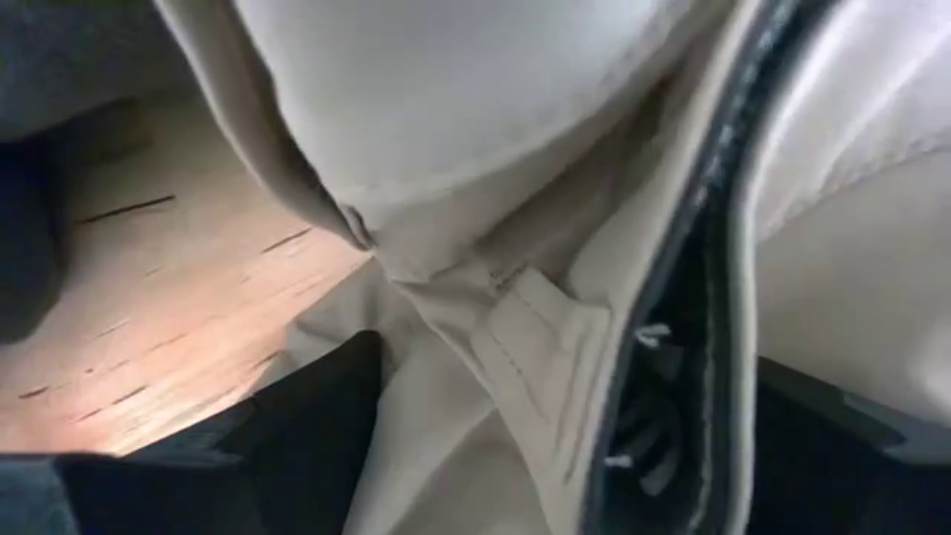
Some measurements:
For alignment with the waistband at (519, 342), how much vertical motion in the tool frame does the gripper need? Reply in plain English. The waistband at (519, 342) is 1.4 cm up.
